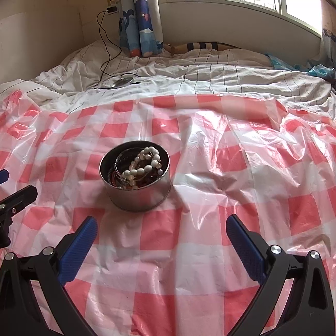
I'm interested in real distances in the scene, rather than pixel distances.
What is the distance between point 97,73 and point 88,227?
2.682 ft

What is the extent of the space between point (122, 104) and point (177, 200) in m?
0.321

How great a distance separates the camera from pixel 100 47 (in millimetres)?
625

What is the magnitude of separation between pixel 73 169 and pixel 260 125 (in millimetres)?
399

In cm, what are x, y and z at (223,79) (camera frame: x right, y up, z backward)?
(21.5, 33.9, -51.9)

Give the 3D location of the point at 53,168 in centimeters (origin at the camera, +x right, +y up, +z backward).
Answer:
(-23.2, 0.1, -26.2)

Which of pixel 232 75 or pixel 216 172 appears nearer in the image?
pixel 216 172

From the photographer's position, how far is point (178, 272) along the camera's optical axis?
131mm

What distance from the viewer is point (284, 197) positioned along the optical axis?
18.0 cm

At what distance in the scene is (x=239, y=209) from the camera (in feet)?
0.612

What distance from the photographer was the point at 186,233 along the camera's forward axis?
0.159 metres

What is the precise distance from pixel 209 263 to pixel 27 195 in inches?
7.79

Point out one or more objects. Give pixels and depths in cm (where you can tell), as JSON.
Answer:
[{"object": "pearl bracelet", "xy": [145, 163]}, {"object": "tin", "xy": [136, 178], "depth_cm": 20.5}, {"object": "checked plastic sheet", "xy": [213, 271], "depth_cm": 13.1}]

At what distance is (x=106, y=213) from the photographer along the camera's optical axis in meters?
0.201

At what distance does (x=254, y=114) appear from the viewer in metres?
0.320

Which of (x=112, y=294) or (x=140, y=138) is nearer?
(x=112, y=294)

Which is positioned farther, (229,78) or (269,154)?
(229,78)

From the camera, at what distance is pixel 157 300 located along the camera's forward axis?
0.395 ft
